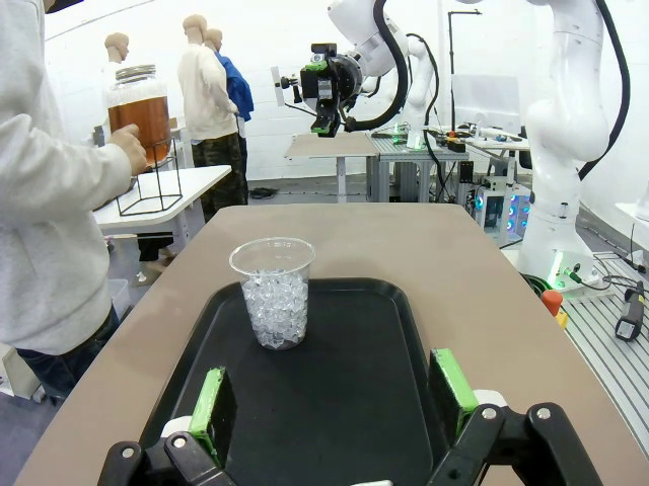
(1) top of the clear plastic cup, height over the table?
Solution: 0.105 m
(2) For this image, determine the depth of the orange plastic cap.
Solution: 0.522 m
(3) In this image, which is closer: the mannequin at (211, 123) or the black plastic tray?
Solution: the black plastic tray
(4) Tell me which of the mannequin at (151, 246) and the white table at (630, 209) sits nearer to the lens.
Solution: the white table
